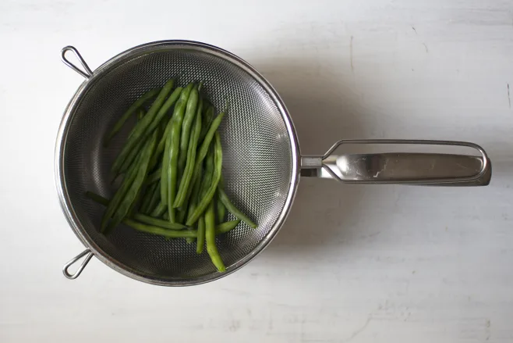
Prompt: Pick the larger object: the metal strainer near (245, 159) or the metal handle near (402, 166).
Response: The metal strainer

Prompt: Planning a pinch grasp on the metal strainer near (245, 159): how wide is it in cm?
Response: 20.0 centimeters

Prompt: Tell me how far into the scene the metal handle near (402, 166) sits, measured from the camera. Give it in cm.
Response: 49.5 centimeters

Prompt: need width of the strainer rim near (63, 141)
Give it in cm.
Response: 19.8 centimeters

